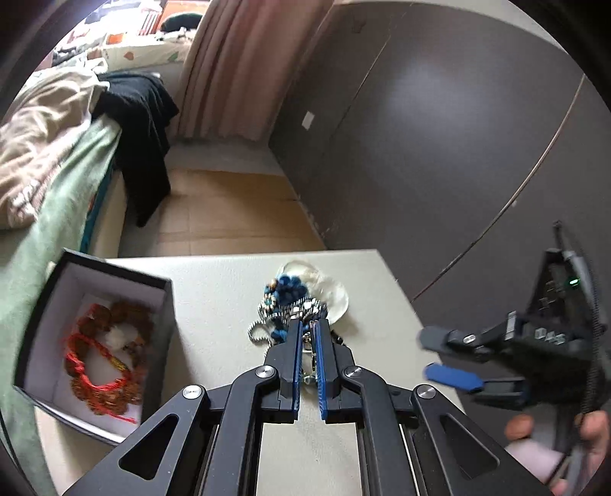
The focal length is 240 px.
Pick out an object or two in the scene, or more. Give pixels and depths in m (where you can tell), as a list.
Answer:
- white table [214,289]: 0.209 m
- black garment [141,126]: 0.455 m
- clear plastic bag [332,289]
- grey wall [438,133]: 0.529 m
- black box [57,275]

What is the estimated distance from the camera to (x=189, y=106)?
3.206ft

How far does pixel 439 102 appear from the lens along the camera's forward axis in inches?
19.59

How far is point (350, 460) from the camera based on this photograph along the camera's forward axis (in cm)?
14.8

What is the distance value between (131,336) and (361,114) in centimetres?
97.3

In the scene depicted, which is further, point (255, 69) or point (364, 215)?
point (255, 69)

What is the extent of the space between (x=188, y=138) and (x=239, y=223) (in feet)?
2.660

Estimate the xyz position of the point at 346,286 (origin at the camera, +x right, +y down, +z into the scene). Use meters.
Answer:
(0.047, 0.026, 0.278)

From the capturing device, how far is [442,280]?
57.7 cm

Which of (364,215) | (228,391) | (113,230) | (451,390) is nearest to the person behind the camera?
(228,391)

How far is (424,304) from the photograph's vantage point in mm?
631

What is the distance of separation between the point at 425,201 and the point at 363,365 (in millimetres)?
565

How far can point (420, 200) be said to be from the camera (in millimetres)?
622

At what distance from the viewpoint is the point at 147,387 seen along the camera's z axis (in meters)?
0.095

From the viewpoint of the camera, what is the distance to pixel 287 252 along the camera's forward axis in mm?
913

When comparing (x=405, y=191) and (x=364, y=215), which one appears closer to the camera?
(x=405, y=191)

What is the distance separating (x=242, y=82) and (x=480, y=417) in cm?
180.4

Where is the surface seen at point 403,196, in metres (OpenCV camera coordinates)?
(0.300, -0.215, 0.674)
